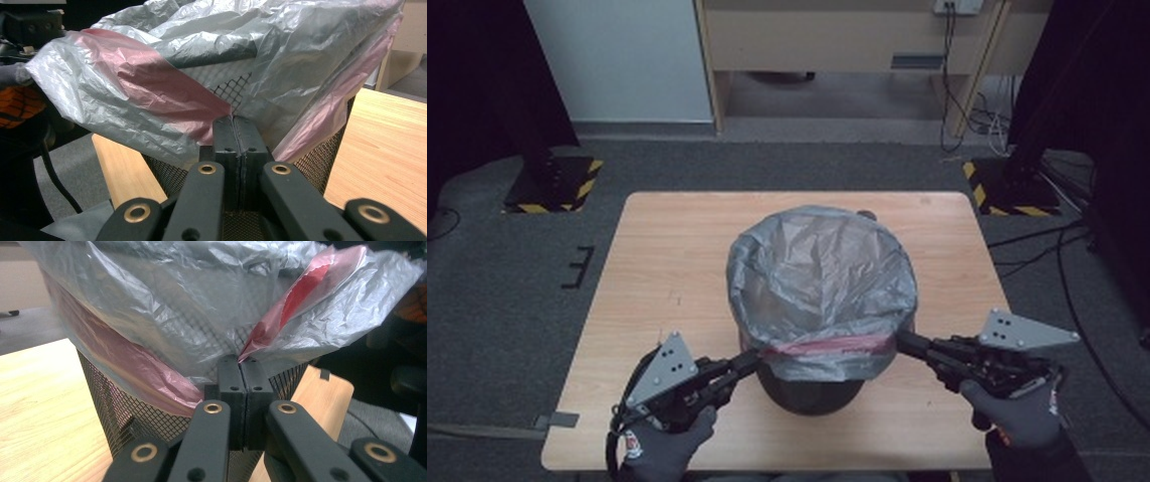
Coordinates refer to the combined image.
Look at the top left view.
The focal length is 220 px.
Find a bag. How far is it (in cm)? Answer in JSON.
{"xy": [282, 45], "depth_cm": 9.5}
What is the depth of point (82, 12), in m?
1.13
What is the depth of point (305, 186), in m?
0.06
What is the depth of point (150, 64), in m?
0.10
